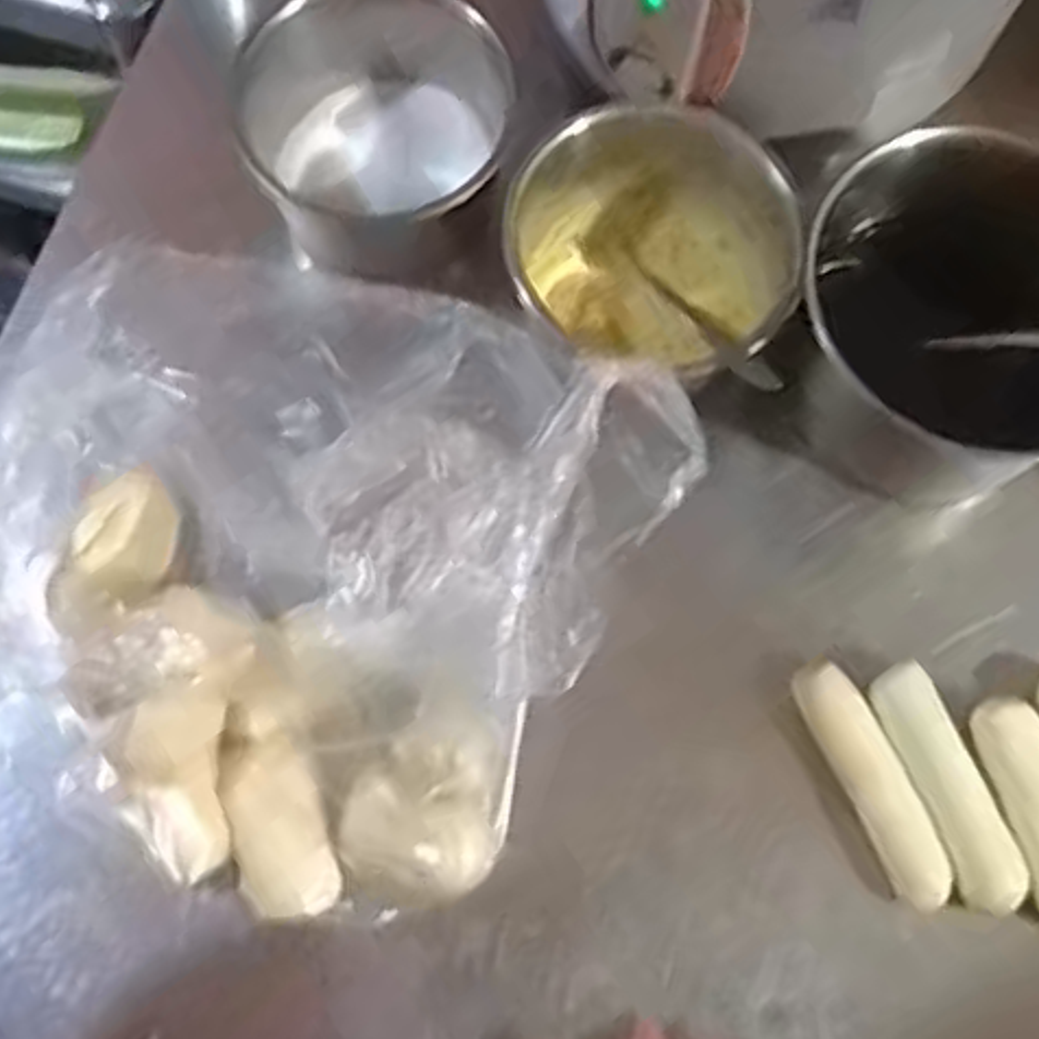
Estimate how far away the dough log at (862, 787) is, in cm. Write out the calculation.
Endpoints: (810, 665), (939, 909)
Real size ≈ 11.9 cm
Size in pixels = √((939 − 810)² + (909 − 665)²) = 276 px
Focal length ≈ 1230 px
Distance = focal length × real size / size in pixels = 1230 × 11.9 / 276 = 53.0 cm
